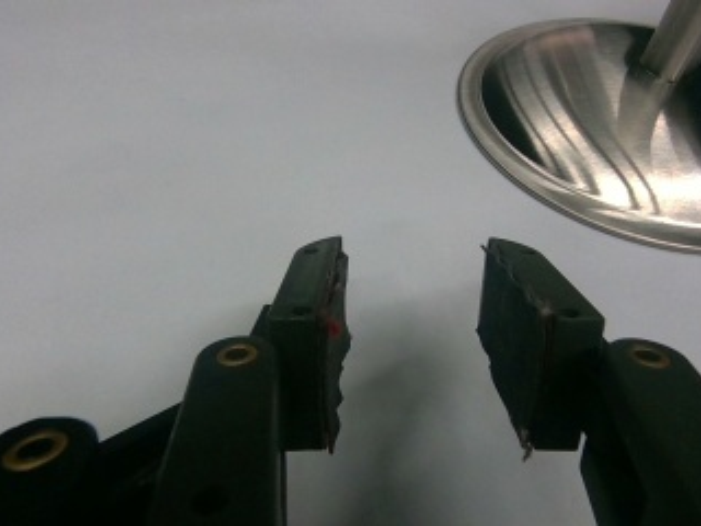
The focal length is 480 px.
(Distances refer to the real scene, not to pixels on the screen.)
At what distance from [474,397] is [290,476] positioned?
4.7cm

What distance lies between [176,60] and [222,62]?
21 mm

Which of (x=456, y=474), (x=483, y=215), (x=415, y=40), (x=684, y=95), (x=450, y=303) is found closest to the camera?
(x=456, y=474)

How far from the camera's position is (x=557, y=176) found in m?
0.159

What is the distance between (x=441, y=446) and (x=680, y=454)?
0.225ft

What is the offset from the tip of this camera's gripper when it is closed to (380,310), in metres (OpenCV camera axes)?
(-0.006, 0.006, 0.020)

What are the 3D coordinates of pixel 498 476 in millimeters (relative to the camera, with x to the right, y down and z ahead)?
(33, 48, 105)

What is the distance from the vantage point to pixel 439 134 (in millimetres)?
180

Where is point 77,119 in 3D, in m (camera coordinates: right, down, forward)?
(-0.106, -0.056, 0.188)

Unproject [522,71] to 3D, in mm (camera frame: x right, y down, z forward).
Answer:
(73, -81, 198)

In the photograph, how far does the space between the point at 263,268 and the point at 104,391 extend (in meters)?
0.052

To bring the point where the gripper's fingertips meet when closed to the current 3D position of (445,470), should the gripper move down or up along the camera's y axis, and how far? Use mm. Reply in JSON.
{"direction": "down", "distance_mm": 39}

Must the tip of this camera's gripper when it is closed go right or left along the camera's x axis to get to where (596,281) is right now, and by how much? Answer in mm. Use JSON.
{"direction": "right", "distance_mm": 59}

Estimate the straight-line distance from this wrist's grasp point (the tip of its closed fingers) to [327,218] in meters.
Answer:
0.052

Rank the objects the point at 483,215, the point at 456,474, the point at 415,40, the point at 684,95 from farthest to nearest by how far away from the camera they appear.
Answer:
the point at 415,40
the point at 684,95
the point at 483,215
the point at 456,474

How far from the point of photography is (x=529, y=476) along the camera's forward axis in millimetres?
105

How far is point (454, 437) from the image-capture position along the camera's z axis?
11.1cm

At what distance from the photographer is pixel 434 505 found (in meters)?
0.102

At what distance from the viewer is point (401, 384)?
0.391 feet

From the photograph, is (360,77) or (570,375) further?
(360,77)

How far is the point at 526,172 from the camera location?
6.36 inches

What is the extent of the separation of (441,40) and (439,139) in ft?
0.248

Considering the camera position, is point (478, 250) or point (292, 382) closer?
point (292, 382)

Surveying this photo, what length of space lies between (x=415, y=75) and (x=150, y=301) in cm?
14.3

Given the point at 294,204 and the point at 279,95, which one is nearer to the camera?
the point at 294,204

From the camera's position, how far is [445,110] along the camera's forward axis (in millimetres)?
190

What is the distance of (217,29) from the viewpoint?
0.760 feet
